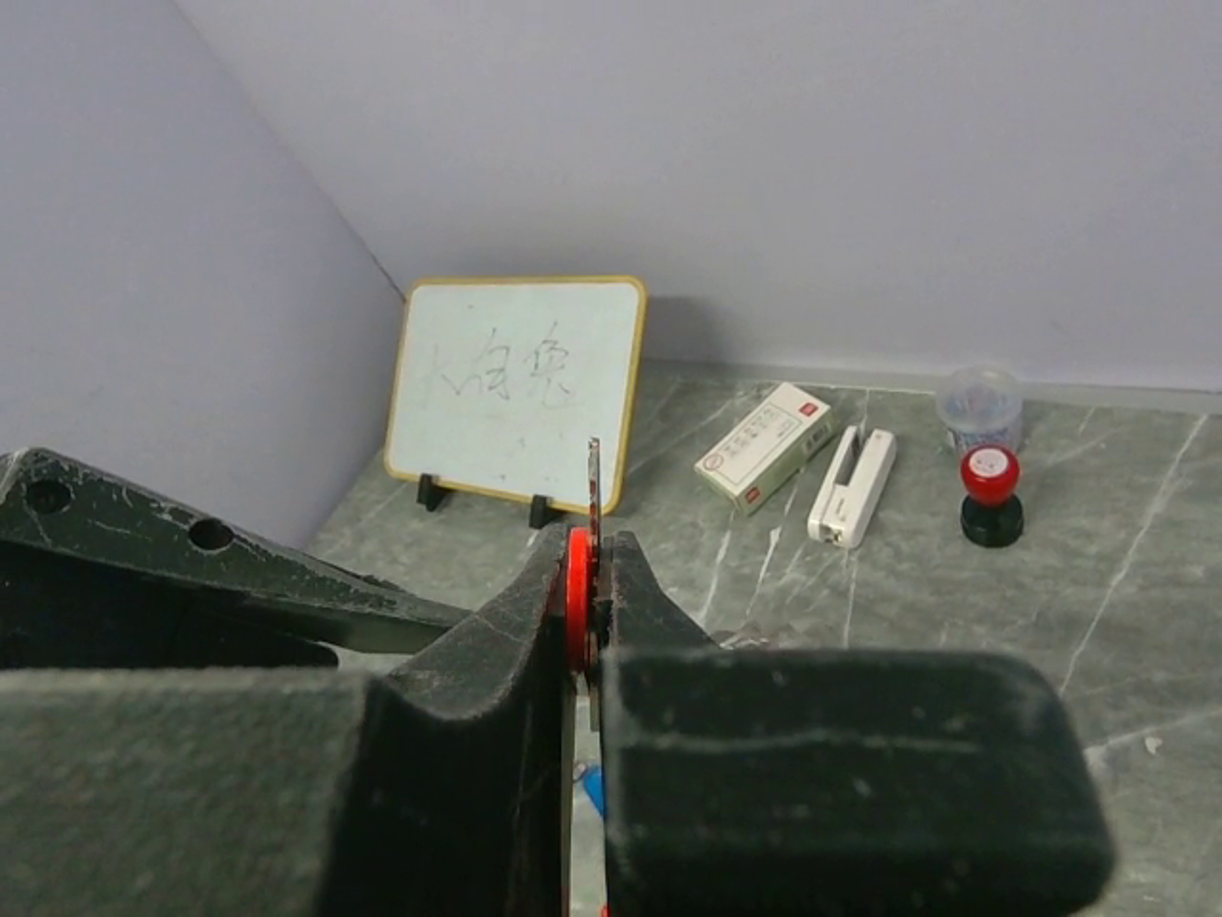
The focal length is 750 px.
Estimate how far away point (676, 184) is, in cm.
62.1
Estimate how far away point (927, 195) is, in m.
0.54
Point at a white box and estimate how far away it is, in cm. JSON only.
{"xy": [778, 438], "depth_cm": 62.0}
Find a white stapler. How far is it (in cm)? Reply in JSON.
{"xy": [854, 482], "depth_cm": 57.7}
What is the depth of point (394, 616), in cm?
17.8
